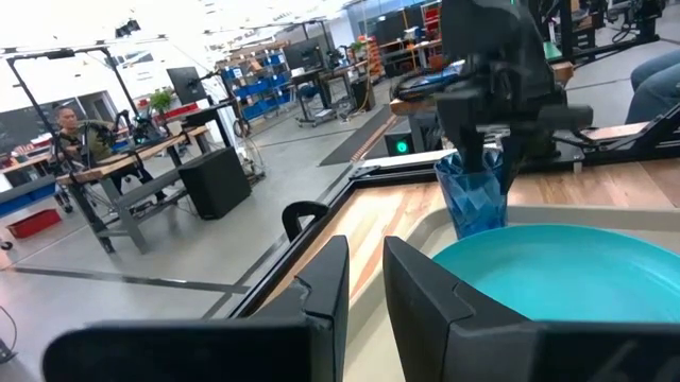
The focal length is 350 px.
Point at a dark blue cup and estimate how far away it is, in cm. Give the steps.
Position in the image: (475, 200)
Opposite edges: (445, 199), (500, 184)
Size in pixels = sqrt((500 - 445)**2 + (199 - 184)**2) = 57 px
Real size ~ 6.8 cm
Depth = focal length * real size / size in pixels = 350 * 6.8 / 57 = 41.8 cm
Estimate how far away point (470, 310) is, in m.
0.06
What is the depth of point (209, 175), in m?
2.98
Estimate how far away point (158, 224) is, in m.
3.45
